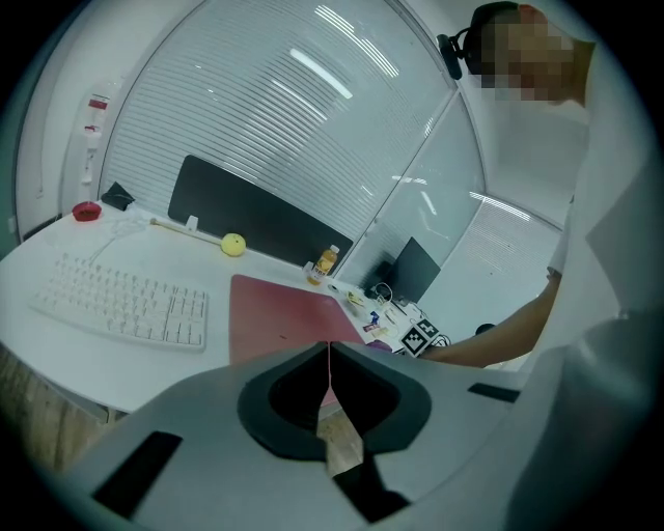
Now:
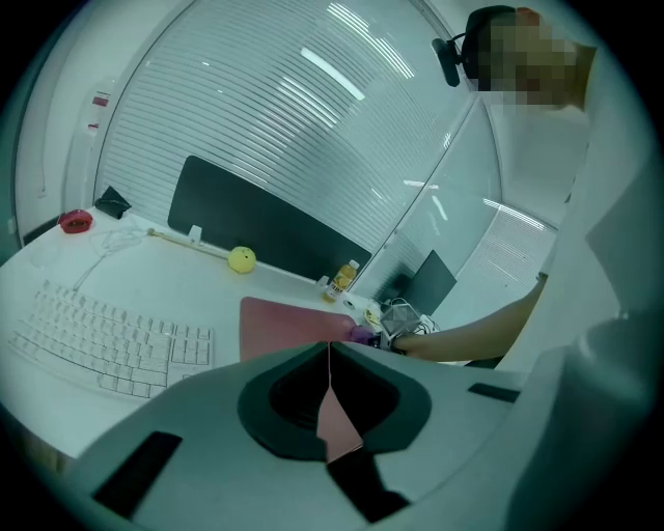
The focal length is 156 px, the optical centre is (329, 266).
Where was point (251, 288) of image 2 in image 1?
[241, 268]
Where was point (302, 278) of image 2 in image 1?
[289, 264]
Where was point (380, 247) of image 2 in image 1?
[361, 235]
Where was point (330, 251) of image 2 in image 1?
[313, 238]
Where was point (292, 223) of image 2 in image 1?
[278, 213]
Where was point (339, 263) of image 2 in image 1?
[321, 249]
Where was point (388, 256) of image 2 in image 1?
[370, 244]
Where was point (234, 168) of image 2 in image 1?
[228, 166]
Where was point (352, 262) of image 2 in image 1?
[333, 247]
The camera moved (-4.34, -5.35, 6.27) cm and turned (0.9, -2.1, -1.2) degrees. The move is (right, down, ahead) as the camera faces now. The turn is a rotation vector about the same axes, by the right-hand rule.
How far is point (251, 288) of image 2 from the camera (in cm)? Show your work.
In image 1: (241, 268)
Lens distortion: too large to triangulate
Depth by eye ≈ 42.2 cm
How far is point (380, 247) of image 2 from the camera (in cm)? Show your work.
In image 1: (361, 235)
Lens distortion: small
Corrected for the turn = (361, 235) rotated by (-0.9, 2.1, 1.2) degrees = (368, 238)
Parallax in x = 368 - 380 = -12 px
Pixels from centre = 368 - 329 = 39 px
Depth = (focal length × move right - pixels from centre × move ahead) / parallax = (156 × (-4.34) - 39 × 6.27) / (-12) = (-677.04 - 244.53) / (-12) = -921.57 / (-12) = 76.8 cm
